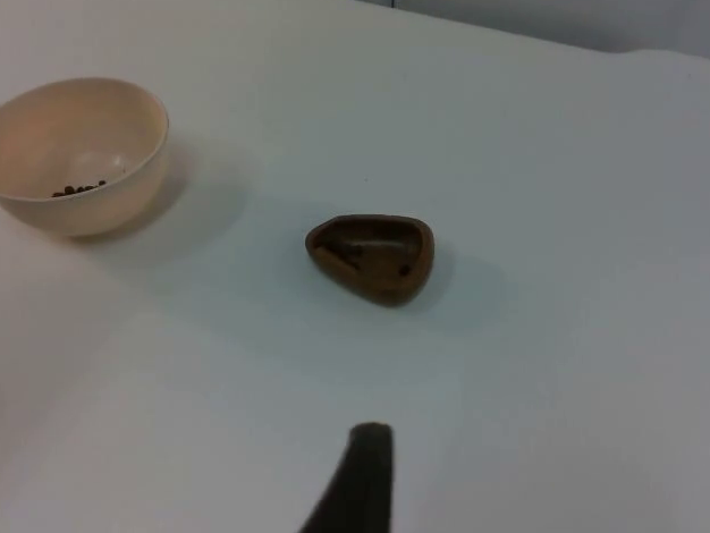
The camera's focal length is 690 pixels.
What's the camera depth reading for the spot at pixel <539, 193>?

56.3 cm

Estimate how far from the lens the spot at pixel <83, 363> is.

46.0 cm

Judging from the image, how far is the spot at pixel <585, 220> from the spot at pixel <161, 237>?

32.9 cm

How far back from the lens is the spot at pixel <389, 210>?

55.3 cm

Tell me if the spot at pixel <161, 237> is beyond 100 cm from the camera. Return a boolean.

False

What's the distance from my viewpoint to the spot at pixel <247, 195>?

56.9 cm

